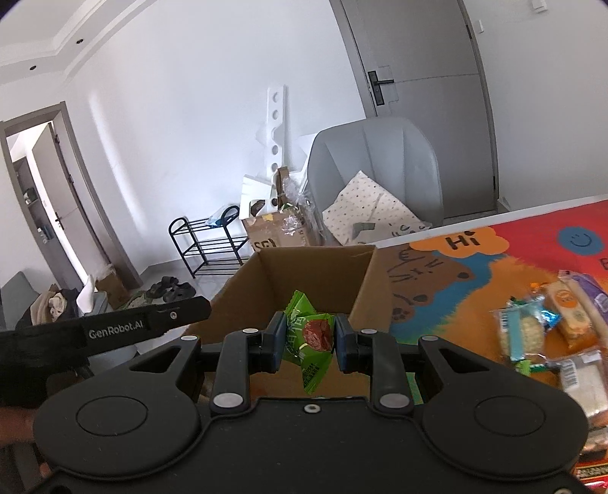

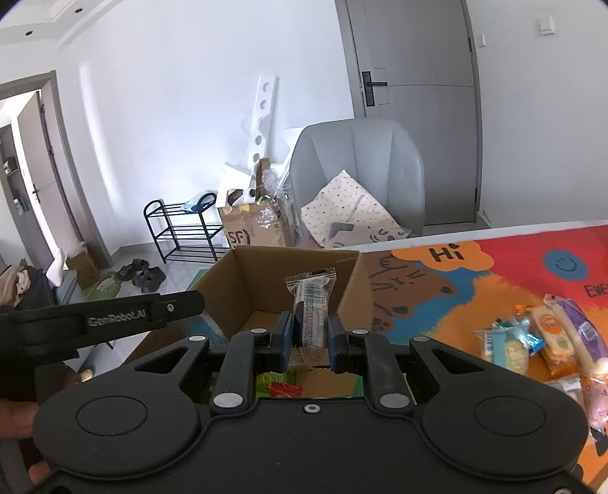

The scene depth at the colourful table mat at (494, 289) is 33 centimeters.
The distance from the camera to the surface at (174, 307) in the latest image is 15 centimeters.
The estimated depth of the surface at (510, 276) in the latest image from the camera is 34 centimeters.
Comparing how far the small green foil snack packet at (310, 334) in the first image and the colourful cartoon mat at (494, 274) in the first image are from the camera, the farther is the colourful cartoon mat.
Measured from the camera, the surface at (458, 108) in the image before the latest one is 152 centimeters away.
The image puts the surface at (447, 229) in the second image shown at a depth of 190 centimeters.
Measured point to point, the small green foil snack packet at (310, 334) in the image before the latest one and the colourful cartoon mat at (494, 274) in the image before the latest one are 33 centimeters apart.
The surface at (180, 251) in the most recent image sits 221 centimeters from the camera.
